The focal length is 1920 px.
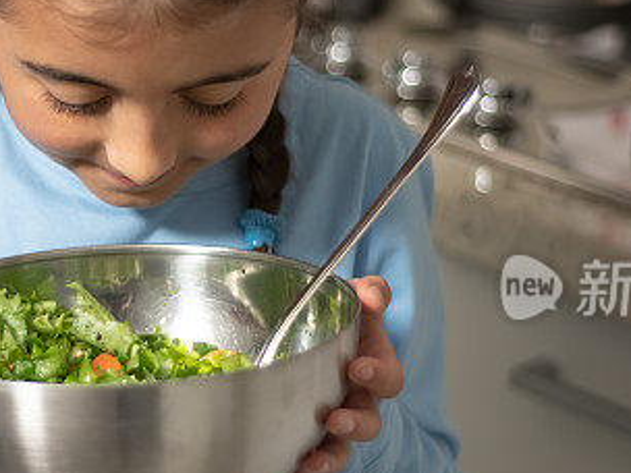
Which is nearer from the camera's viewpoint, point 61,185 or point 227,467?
point 227,467

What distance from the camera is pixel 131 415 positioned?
711 mm

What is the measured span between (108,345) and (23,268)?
51 mm

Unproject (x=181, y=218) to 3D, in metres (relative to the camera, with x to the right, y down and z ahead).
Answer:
(-0.07, -0.01, 0.94)

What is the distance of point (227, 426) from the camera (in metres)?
0.73

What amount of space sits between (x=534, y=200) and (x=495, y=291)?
7 centimetres

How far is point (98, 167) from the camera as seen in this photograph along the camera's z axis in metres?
0.83

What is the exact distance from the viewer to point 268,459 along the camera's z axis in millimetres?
755

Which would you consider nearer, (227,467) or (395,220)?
(227,467)

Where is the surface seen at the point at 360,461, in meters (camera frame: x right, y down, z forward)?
(0.02, 0.10, 0.87)

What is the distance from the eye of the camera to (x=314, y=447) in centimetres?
80

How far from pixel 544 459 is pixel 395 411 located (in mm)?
401

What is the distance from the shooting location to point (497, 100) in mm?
1335

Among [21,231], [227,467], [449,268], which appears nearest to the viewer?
[227,467]

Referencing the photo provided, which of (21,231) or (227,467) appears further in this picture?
(21,231)

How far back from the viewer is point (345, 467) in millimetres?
865

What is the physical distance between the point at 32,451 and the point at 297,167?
0.90 ft

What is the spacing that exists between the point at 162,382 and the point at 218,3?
169 mm

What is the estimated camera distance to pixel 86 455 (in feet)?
2.36

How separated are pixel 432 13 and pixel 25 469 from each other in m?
0.99

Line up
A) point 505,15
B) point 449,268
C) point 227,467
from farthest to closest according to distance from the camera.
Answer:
1. point 505,15
2. point 449,268
3. point 227,467

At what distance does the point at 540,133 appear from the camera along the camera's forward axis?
1.33 metres

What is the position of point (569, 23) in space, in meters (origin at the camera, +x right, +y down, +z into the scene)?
(0.20, -0.17, 1.53)
